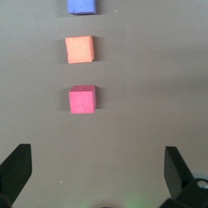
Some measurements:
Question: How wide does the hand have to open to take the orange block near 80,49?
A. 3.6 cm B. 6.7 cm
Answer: B. 6.7 cm

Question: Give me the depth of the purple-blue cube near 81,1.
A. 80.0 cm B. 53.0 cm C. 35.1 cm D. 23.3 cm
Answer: B. 53.0 cm

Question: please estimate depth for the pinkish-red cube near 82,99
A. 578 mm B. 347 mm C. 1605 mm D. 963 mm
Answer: A. 578 mm

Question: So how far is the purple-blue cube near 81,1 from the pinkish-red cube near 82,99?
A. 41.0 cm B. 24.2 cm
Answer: B. 24.2 cm

